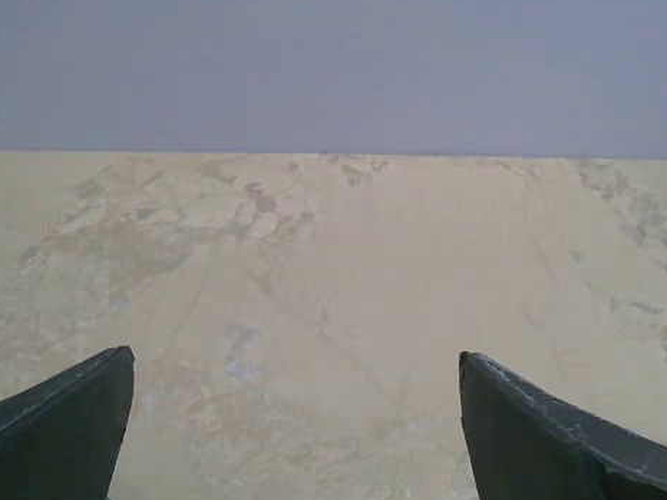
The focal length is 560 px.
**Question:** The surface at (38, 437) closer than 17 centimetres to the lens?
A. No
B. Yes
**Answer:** B. Yes

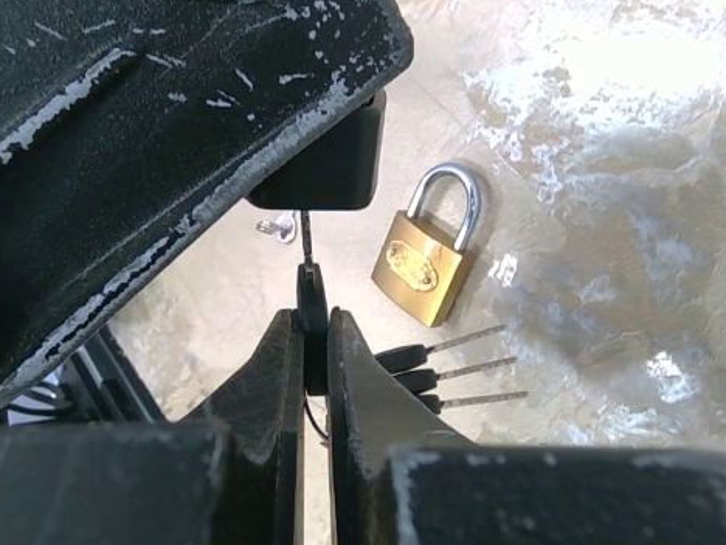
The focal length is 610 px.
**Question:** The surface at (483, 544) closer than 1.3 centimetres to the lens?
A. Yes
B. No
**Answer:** B. No

